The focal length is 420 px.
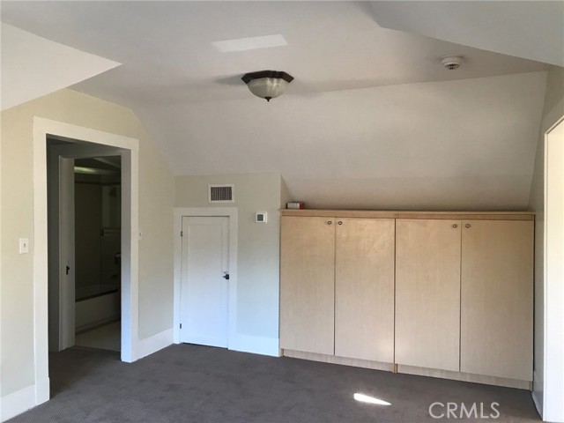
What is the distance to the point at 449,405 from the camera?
11.6 feet

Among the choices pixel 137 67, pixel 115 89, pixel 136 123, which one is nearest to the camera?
pixel 137 67

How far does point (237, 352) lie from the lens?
480 cm

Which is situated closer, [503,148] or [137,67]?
[137,67]

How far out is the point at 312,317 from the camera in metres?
4.56

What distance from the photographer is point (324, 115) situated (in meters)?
3.94

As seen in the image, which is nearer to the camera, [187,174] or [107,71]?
[107,71]

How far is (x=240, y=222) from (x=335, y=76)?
223cm

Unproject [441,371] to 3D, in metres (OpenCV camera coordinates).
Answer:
(1.58, 1.58, 4.15)

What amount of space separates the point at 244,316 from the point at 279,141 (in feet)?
6.72

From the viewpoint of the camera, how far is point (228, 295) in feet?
16.2

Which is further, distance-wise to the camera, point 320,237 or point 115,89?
point 320,237

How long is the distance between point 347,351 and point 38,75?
3.68 m

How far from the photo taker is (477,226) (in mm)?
4004

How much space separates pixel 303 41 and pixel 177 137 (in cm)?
245

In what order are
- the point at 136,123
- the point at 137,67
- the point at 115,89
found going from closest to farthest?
the point at 137,67 → the point at 115,89 → the point at 136,123

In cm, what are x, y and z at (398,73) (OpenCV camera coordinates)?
(89, -105, 320)

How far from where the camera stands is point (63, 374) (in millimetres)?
4078

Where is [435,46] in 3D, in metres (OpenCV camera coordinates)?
(0.97, -1.05, 2.66)

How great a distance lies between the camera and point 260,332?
4781mm

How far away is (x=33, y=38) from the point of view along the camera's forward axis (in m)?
2.57

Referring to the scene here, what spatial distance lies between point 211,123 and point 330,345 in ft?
8.71

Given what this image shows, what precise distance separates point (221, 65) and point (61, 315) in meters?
3.57
